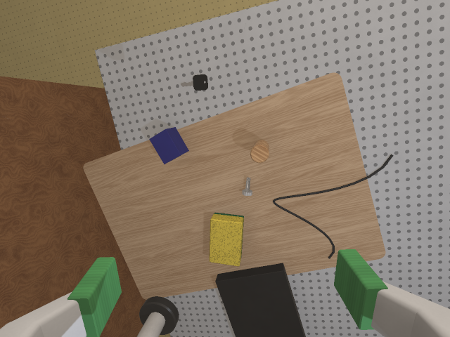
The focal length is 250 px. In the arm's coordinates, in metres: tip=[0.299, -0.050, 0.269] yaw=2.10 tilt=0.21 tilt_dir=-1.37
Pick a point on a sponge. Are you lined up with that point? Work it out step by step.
Sponge: pixel (226, 239)
Going straight down, the gripper lands at: (258, 160)
Offset right in the image ≈ -0.060 m
Offset up in the image ≈ -0.160 m
Image right, in the arm's axes = (cos(yaw), sin(yaw)) = (cos(2.10), sin(2.10)) = (-0.505, 0.863)
Image up, in the arm's axes = (-sin(yaw), cos(yaw)) = (-0.863, -0.505)
Move = offset right · image right + offset up · image up = -0.060 · (-0.505, 0.863) + (-0.160) · (-0.863, -0.505) = (0.168, 0.029) m
Goal = tip + move = (0.299, -0.050) + (0.168, 0.029) = (0.467, -0.021) m
Length of the move = √(0.168² + 0.029²) = 0.170 m
Lined up (within 0.02 m)? 0.170 ≥ 0.02, so no
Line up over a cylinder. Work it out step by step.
Cylinder: pixel (260, 152)
Going straight down, the gripper lands at: (258, 160)
Offset right in the image ≈ 0.004 m
Offset up in the image ≈ 0.013 m
Image right, in the arm's axes = (cos(yaw), sin(yaw)) = (cos(2.10), sin(2.10)) = (-0.505, 0.863)
Image up, in the arm's axes = (-sin(yaw), cos(yaw)) = (-0.863, -0.505)
Move = offset right · image right + offset up · image up = 0.004 · (-0.505, 0.863) + 0.013 · (-0.863, -0.505) = (-0.013, -0.003) m
Goal = tip + move = (0.299, -0.050) + (-0.013, -0.003) = (0.286, -0.053) m
Length of the move = √((-0.013)² + (-0.003)²) = 0.013 m
Lined up to begin with (within 0.02 m)? 0.013 < 0.02, so yes
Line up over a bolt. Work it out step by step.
Bolt: pixel (247, 189)
Going straight down, the gripper lands at: (258, 160)
Offset right in the image ≈ -0.021 m
Offset up in the image ≈ -0.067 m
Image right, in the arm's axes = (cos(yaw), sin(yaw)) = (cos(2.10), sin(2.10)) = (-0.505, 0.863)
Image up, in the arm's axes = (-sin(yaw), cos(yaw)) = (-0.863, -0.505)
Move = offset right · image right + offset up · image up = -0.021 · (-0.505, 0.863) + (-0.067) · (-0.863, -0.505) = (0.068, 0.016) m
Goal = tip + move = (0.299, -0.050) + (0.068, 0.016) = (0.367, -0.034) m
Length of the move = √(0.068² + 0.016²) = 0.070 m
Lined up to begin with (within 0.02 m)? 0.070 ≥ 0.02, so no
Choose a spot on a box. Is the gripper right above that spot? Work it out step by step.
Box: pixel (260, 302)
Going straight down, the gripper lands at: (258, 160)
Offset right in the image ≈ 0.006 m
Offset up in the image ≈ -0.298 m
Image right, in the arm's axes = (cos(yaw), sin(yaw)) = (cos(2.10), sin(2.10)) = (-0.505, 0.863)
Image up, in the arm's axes = (-sin(yaw), cos(yaw)) = (-0.863, -0.505)
Move = offset right · image right + offset up · image up = 0.006 · (-0.505, 0.863) + (-0.298) · (-0.863, -0.505) = (0.254, 0.156) m
Goal = tip + move = (0.299, -0.050) + (0.254, 0.156) = (0.553, 0.106) m
Length of the move = √(0.254² + 0.156²) = 0.298 m
Lined up (within 0.02 m)? 0.298 ≥ 0.02, so no
